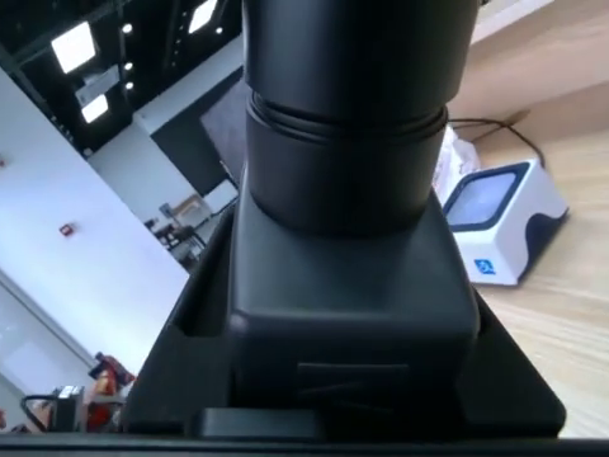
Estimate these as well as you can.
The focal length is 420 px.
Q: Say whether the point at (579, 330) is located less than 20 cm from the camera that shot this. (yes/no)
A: No.
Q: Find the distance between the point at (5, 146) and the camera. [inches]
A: Around 106.4 in.
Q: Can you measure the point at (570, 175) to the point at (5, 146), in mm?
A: Around 3242 mm.
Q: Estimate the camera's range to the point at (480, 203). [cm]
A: Around 40.8 cm.
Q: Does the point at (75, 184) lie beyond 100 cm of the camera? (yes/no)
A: Yes.
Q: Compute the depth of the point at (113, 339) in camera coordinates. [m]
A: Around 2.957 m.
